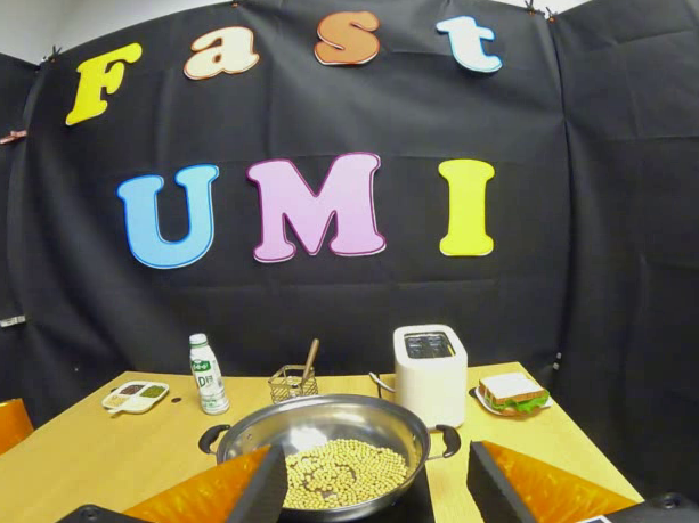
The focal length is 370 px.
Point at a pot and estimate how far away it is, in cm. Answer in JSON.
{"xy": [322, 432], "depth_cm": 55.3}
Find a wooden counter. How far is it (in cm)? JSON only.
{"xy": [97, 462], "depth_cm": 48.9}
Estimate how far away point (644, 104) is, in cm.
76.4
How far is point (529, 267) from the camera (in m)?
1.137
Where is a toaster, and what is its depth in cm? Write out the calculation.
Position in the image: (430, 370)
Opposite edges: (396, 379), (467, 378)
Span in pixels = √((467 − 396)² + (379 − 378)²) = 71 px
Real span ≈ 13.1 cm
Depth = focal length × real span / span in pixels = 370 × 13.1 / 71 = 68.3 cm
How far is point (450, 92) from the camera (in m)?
1.019
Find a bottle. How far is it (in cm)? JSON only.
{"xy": [208, 374], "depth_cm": 73.4}
